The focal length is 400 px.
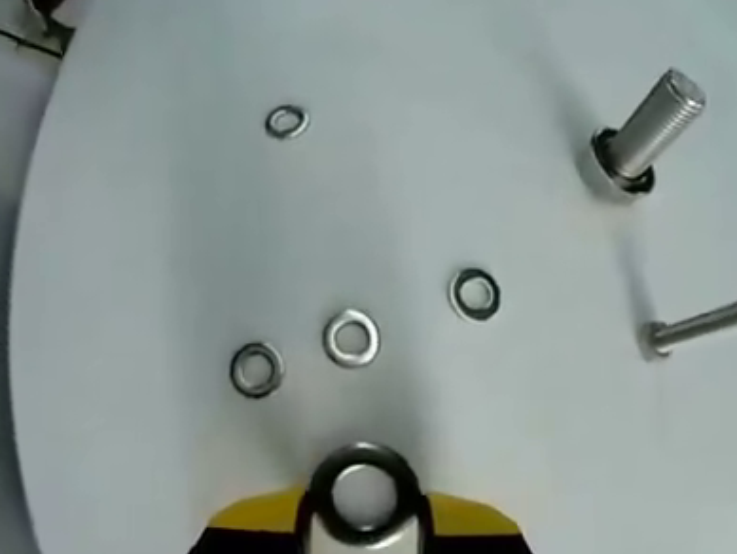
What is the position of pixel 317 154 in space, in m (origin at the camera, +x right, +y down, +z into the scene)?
(-0.020, -0.050, 0.158)

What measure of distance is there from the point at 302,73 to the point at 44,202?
0.145 meters

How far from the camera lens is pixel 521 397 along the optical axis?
127 millimetres

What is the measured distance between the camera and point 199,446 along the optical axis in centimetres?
12.1

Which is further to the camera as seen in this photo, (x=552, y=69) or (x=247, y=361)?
(x=552, y=69)

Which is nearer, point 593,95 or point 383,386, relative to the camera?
point 383,386

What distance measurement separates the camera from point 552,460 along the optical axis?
12.0cm

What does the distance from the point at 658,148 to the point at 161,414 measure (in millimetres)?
211

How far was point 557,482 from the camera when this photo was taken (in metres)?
0.117

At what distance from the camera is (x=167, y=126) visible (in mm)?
165

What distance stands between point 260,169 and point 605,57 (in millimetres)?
213

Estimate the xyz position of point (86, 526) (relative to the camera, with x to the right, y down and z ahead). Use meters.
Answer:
(-0.112, 0.096, 0.107)

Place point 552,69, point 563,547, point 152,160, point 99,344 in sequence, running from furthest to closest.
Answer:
1. point 552,69
2. point 152,160
3. point 99,344
4. point 563,547

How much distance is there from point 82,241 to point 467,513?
0.592 ft

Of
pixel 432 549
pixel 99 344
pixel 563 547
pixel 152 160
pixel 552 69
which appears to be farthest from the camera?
pixel 552 69

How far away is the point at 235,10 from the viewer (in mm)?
196

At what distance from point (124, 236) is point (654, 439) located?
9.16 inches

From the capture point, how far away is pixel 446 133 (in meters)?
0.162

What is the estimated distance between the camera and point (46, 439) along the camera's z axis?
0.387 ft

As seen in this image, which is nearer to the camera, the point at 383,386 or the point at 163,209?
the point at 383,386

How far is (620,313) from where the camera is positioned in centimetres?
13.7

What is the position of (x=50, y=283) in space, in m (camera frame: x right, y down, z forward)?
(-0.142, -0.002, 0.140)

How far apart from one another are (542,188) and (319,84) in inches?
4.27
